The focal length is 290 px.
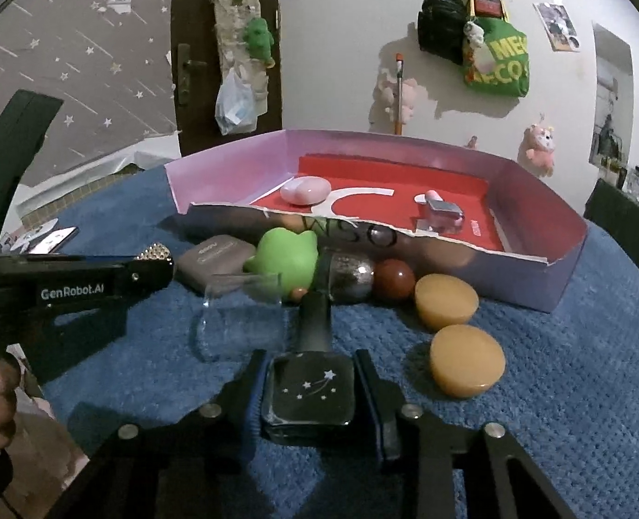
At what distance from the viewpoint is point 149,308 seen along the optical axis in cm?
15.9

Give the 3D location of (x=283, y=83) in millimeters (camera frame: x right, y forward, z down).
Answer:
(-199, 1420, -1035)

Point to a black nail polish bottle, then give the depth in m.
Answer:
(307, 390), 0.094 m

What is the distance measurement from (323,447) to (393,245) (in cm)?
11.6

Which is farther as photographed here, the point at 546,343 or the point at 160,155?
the point at 160,155

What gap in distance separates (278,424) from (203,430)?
0.03 meters

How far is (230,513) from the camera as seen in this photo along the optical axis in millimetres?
66

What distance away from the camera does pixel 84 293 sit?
0.09 meters

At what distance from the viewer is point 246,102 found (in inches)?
41.10

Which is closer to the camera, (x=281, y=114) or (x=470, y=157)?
(x=470, y=157)

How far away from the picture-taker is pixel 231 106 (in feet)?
3.31

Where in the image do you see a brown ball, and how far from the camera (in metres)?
[394, 278], 0.154 metres

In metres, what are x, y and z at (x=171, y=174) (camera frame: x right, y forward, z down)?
(-0.128, 0.218, -0.077)

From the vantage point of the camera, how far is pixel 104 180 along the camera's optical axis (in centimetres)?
62.6

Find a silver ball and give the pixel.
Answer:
(346, 273)

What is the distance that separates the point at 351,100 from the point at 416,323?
149.8 cm

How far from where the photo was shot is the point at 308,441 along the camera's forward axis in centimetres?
9.0

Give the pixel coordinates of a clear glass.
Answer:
(239,316)

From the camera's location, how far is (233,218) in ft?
0.64

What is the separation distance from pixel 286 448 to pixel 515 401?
0.11 meters

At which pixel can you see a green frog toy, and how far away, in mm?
(285,256), 156 mm

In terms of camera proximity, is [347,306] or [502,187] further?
[502,187]
